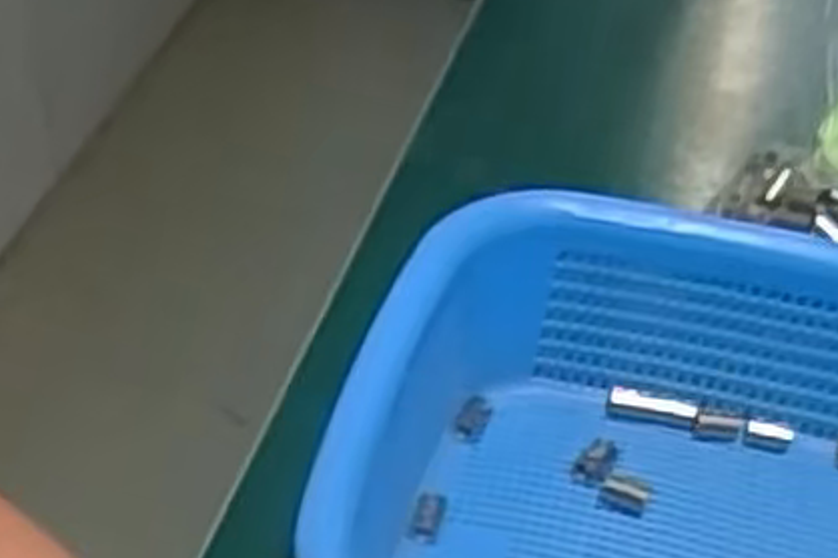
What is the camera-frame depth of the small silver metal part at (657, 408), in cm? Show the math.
Edge pixels: (606, 400), (698, 418)
Real span across the view ≈ 3.2 cm
Apparent span = sqrt((698 - 606)^2 + (418 - 400)^2) = 94 px
Focal length ≈ 1370 px
Distance from the camera = focal length * real span / apparent span = 1370 * 3.2 / 94 = 46.6 cm
